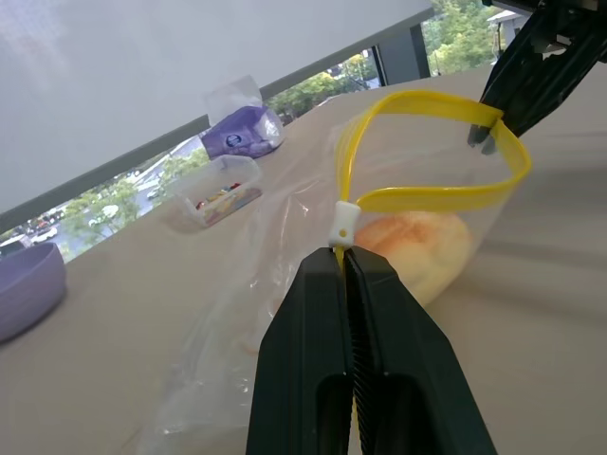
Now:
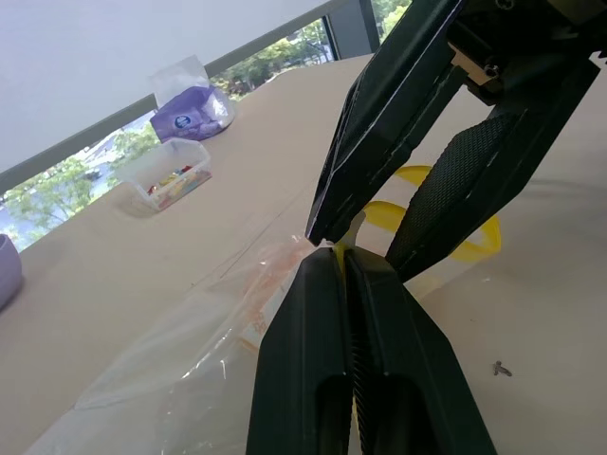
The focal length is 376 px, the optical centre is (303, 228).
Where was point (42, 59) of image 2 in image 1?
[105, 81]
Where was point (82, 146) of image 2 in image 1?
[134, 165]
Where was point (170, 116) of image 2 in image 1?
[221, 134]
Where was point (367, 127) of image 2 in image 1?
moved
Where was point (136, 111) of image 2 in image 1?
[188, 131]
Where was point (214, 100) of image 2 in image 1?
[266, 120]
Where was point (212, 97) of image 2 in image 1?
[265, 117]
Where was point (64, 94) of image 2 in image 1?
[122, 114]
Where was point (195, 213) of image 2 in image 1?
[244, 229]
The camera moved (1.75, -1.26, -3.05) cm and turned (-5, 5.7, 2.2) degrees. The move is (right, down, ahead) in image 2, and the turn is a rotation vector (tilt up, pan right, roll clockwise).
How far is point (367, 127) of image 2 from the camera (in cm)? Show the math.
Match in image 1: it moved, so can't triangulate
Depth by eye ≈ 8.3 cm
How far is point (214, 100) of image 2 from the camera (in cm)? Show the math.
Match in image 1: (266, 120)
Lens distortion: small
Corrected for the turn = (266, 120) rotated by (5, -5.7, -2.2) degrees = (221, 84)
Disparity in y = 84 - 100 = -16 px
Pixels from centre = 84 - 228 = -144 px
Depth = (focal length × move down - pixels from centre × move ahead) / disparity = (376 × (-1.26) - (-144) × (-3.05)) / (-16) = (-473.76 - 439.2) / (-16) = -912.96 / (-16) = 57.1 cm
